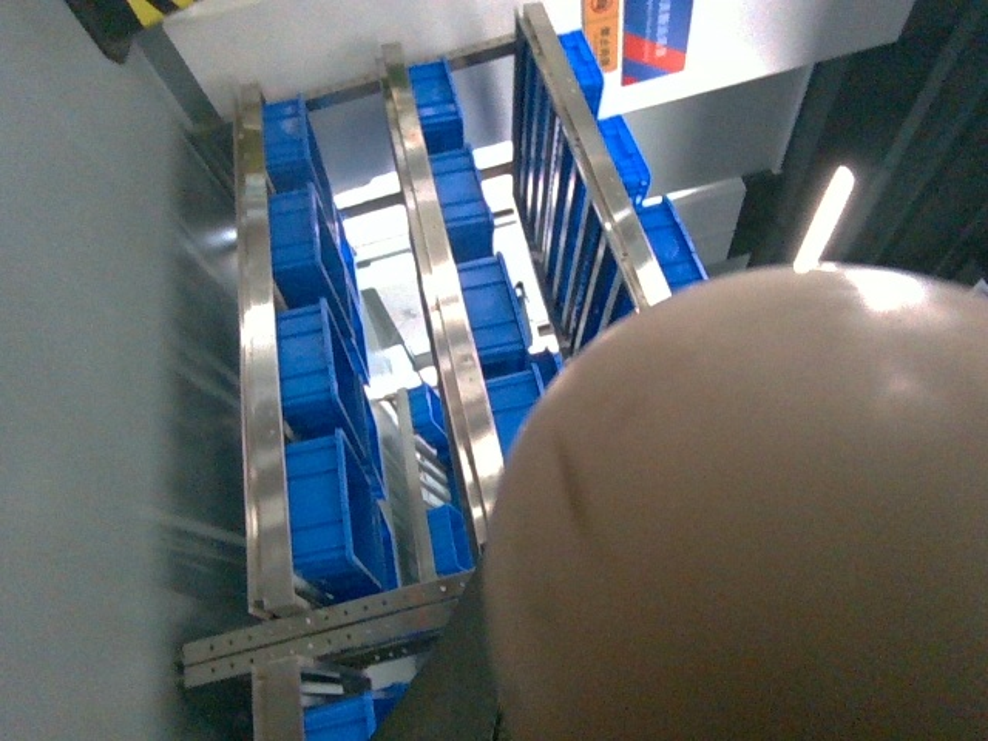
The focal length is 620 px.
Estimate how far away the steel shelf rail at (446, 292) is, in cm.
179.6
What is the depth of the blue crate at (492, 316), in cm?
175.5
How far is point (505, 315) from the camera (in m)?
1.734
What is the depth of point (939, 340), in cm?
6.5
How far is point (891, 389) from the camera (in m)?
0.062
